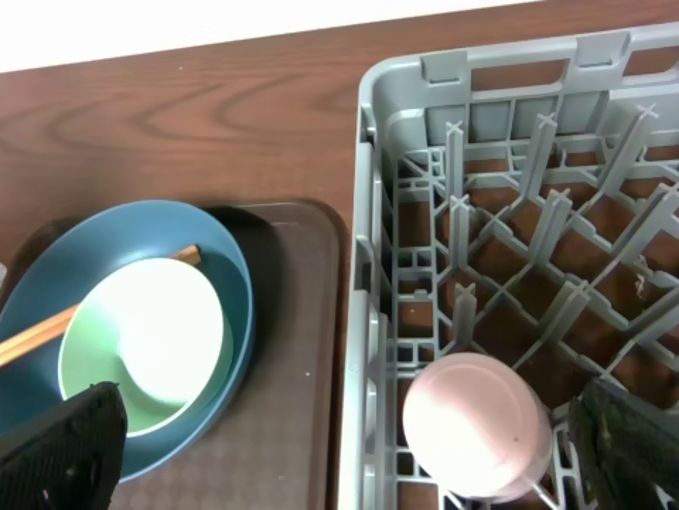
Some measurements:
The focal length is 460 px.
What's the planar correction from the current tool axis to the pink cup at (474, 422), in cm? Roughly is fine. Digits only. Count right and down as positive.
[6, 8]

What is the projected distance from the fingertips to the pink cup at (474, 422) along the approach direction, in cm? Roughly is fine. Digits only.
8

